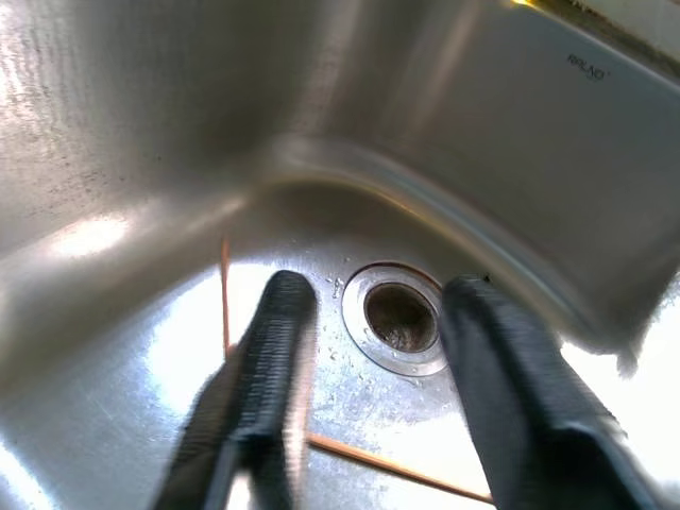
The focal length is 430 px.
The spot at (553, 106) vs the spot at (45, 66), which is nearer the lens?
the spot at (45, 66)
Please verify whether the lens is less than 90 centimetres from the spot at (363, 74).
yes
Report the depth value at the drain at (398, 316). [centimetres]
35.3 centimetres
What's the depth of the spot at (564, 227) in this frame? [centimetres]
37.1 centimetres
